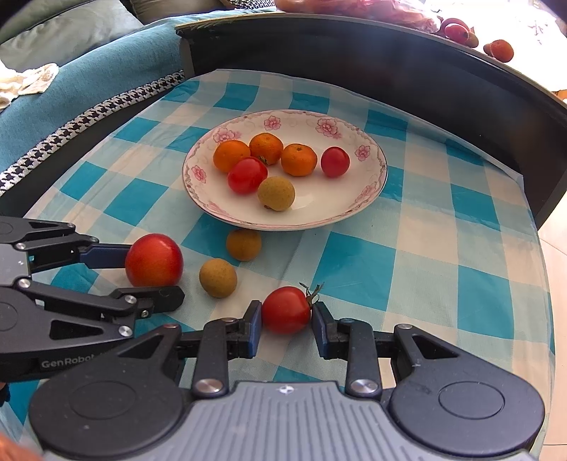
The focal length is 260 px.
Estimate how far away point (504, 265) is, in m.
0.18
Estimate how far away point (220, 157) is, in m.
0.23
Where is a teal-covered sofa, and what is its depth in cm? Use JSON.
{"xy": [89, 78], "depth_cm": 25.1}
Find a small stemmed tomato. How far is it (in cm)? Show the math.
Pixel: (284, 305)
Opposite edges: (289, 334), (293, 286)
Span in the image = sqrt((293 - 289)^2 + (334 - 286)^2) = 48 px
True span: about 2.7 cm
Distance from the camera = focal length * true span / span in the image = 260 * 2.7 / 48 = 14.6 cm
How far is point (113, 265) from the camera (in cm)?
16.5
